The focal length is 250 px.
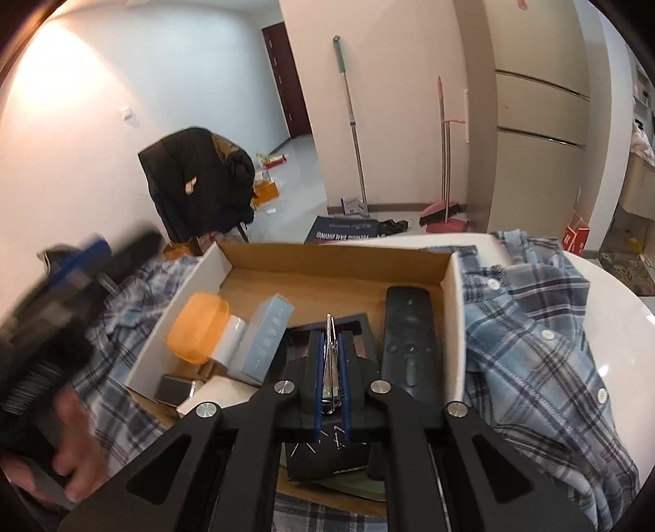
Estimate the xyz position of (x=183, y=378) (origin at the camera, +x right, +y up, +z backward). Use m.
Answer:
(-0.114, -0.083, -0.164)

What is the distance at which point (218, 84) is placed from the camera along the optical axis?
2.04 metres

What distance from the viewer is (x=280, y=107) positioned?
11.365 feet

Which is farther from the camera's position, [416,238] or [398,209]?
[398,209]

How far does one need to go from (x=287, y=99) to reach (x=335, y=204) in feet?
9.80

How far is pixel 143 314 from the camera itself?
26.3 centimetres

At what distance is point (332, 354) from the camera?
12.9 cm

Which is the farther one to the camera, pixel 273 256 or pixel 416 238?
pixel 416 238

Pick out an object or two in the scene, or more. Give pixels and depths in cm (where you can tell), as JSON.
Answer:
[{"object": "black remote", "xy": [407, 332], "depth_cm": 16.4}, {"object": "orange lidded container", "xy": [198, 332], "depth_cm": 17.8}, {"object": "plaid shirt", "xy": [532, 348], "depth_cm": 13.5}, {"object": "pale blue box", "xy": [266, 339], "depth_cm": 16.6}, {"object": "thin metal clip", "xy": [329, 348]}, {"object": "white round table", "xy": [614, 295]}]

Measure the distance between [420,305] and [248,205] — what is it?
56.71 inches

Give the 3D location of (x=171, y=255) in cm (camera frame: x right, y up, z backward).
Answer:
(-113.0, 13.4, -158.8)

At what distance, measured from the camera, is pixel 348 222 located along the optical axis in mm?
1613

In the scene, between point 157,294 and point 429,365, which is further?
point 157,294

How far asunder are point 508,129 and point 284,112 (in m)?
3.85

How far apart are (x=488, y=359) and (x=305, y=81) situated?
5.122 ft

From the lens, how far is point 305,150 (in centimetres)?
318.5

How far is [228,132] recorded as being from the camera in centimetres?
236.6

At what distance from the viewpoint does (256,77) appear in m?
2.69
